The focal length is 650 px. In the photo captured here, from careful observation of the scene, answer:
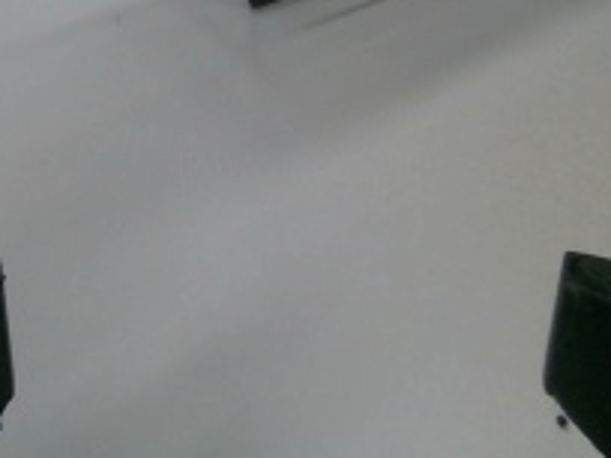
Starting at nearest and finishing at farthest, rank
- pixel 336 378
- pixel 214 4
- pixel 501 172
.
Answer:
pixel 336 378, pixel 501 172, pixel 214 4

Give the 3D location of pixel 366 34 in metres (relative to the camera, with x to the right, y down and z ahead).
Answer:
(0.027, -0.090, 0.311)

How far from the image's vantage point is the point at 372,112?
27.5 centimetres

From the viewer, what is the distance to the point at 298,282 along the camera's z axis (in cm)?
21.1

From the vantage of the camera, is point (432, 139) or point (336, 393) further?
point (432, 139)

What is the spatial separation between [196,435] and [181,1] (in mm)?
209

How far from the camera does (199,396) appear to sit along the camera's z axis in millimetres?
178

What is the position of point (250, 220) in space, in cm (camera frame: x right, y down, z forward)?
(-2.0, -0.3, 22.3)

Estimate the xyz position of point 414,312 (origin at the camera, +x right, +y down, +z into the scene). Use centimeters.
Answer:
(3.4, 2.7, 21.2)

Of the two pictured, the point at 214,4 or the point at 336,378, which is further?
the point at 214,4

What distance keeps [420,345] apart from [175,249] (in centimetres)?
8.2

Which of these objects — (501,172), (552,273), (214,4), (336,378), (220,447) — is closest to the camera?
(220,447)

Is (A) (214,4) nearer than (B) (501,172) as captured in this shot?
No

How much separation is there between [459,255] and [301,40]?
0.417ft

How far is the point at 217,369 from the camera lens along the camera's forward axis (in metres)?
0.18

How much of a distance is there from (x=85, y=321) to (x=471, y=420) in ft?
0.38

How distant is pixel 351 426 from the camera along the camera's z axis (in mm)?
182

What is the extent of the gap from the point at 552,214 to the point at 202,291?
0.14 m

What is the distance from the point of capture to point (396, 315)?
21.0 centimetres

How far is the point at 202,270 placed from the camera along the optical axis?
20.5 centimetres

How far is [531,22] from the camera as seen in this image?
1.136 feet

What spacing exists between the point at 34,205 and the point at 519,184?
180 mm

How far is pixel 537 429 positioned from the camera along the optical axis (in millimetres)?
195
